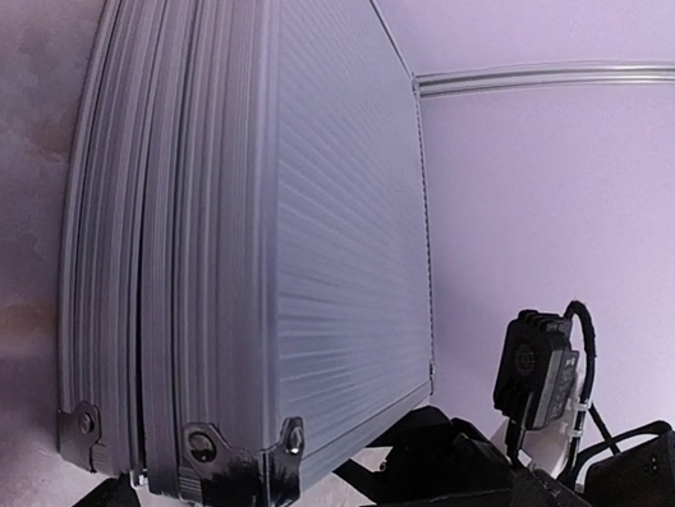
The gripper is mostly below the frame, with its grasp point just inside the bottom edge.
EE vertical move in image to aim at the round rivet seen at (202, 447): up
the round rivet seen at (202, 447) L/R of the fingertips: left
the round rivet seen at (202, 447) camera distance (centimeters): 8.7
